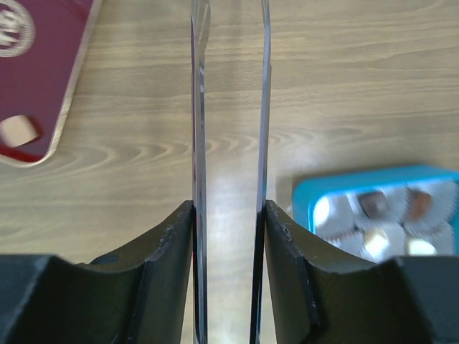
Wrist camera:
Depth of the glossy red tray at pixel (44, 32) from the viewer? roughly 11 inches
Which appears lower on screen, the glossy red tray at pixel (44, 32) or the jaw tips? the jaw tips
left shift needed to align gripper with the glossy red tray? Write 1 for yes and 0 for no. 1
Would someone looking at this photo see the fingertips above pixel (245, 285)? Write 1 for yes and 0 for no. 1
